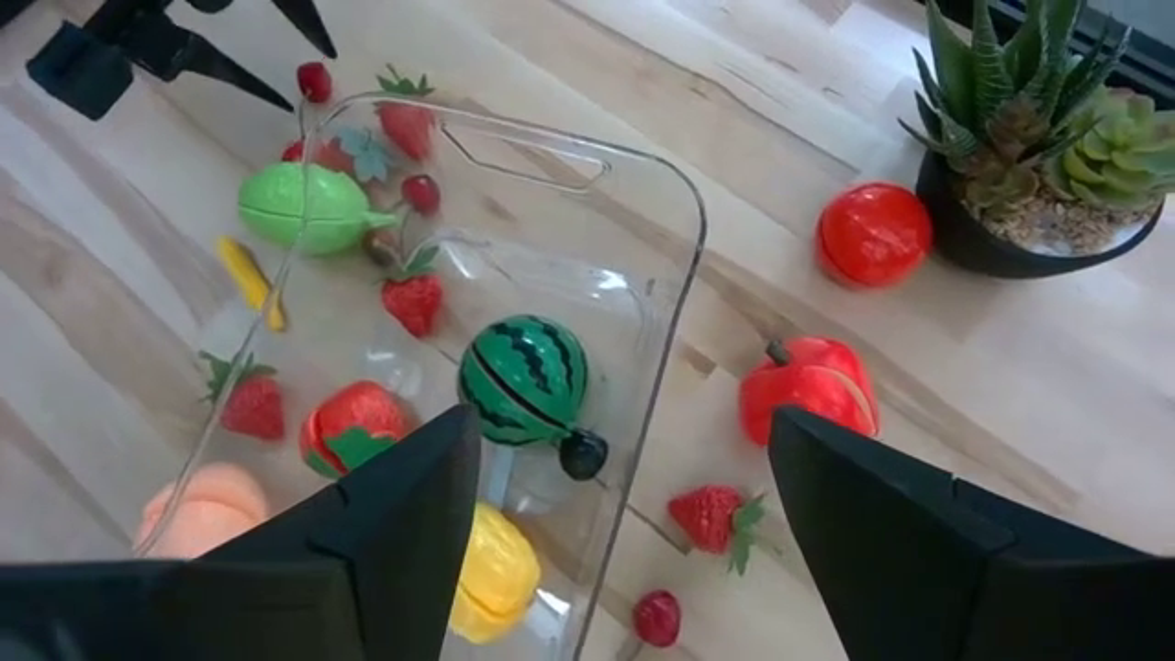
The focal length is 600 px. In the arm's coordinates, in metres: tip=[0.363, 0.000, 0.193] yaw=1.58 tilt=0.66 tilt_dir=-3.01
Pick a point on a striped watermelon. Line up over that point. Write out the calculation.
Striped watermelon: at (524, 379)
Where the gripper would land: (643, 483)
Gap right in the picture ≈ -0.050 m
Gap up in the picture ≈ 0.040 m
Picture right, in the arm's axes = (cos(yaw), sin(yaw)) = (cos(1.58), sin(1.58)) = (-0.009, 1.000)
Picture up, in the arm's axes = (-sin(yaw), cos(yaw)) = (-1.000, -0.009)
Move = gap right · picture right + gap up · picture up = -0.050 · (-0.009, 1.000) + 0.040 · (-1.000, -0.009) = (-0.040, -0.050) m
Target = tip + move = (0.363, 0.000) + (-0.040, -0.050) = (0.323, -0.050) m
Length of the move = √((-0.040)² + (-0.050)²) = 0.064 m
Lined up before the move (within 0.02 m)? 0.064 ≥ 0.02, so no
